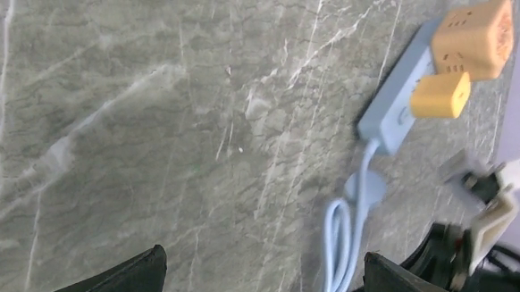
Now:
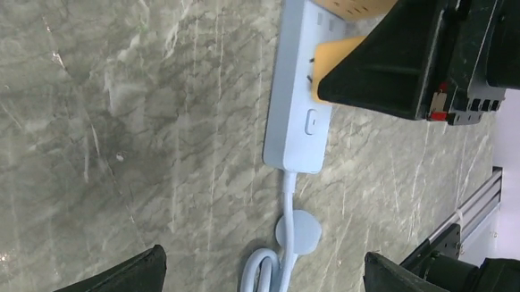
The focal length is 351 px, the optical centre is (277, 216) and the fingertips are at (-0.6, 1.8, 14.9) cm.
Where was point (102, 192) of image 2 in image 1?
[222, 171]
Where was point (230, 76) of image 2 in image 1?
[321, 113]
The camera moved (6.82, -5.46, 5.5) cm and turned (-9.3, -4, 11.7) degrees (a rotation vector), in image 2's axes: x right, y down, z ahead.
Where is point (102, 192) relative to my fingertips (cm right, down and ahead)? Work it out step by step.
In image 1: (222, 171)
Lens distortion: small
With the camera's turn undone = (222, 171) rotated by (9.3, 4, -11.7) degrees = (231, 123)
Disparity in x = 231 - 102 = 129 px
Pixels from centre = 231 - 277 = -46 px
Depth = (focal length * move right - pixels from centre * move ahead) / disparity = (351 * 6.82 - (-46) * 5.5) / 129 = (2393.82 - (-253)) / 129 = 2646.82 / 129 = 20.5 cm
Right of the camera = (x - centre x) * depth / focal length = (102 - 277) * 20.5 / 351 = -10.2 cm
Down from the camera = (y - centre y) * depth / focal length = (192 - 216) * 20.5 / 351 = -1.4 cm
From the fingertips = (right, down, depth) - fingertips = (-10.2, -1.4, 20.5) - (-0.6, 1.8, 14.9) = (-9.6, -3.2, 5.6) cm
If I closed now, would that point be between the fingertips? no
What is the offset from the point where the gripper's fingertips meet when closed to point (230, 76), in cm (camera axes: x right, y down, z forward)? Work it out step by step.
In image 1: (321, 113)
Lens distortion: small
With the camera's turn undone = (321, 113) rotated by (9.3, 4, -11.7) degrees = (320, 36)
Disparity in x = 320 - 230 = 90 px
Pixels from centre = 320 - 277 = 43 px
Depth = (focal length * move right - pixels from centre * move ahead) / disparity = (351 * 6.82 - 43 * 5.5) / 90 = (2393.82 - 236.5) / 90 = 2157.32 / 90 = 24.0 cm
Right of the camera = (x - centre x) * depth / focal length = (230 - 277) * 24.0 / 351 = -3.2 cm
Down from the camera = (y - centre y) * depth / focal length = (76 - 216) * 24.0 / 351 = -9.6 cm
From the fingertips = (right, down, depth) - fingertips = (-3.2, -9.6, 24.0) - (-0.6, 1.8, 14.9) = (-2.6, -11.4, 9.1) cm
If I closed now, would that point be between the fingertips? no
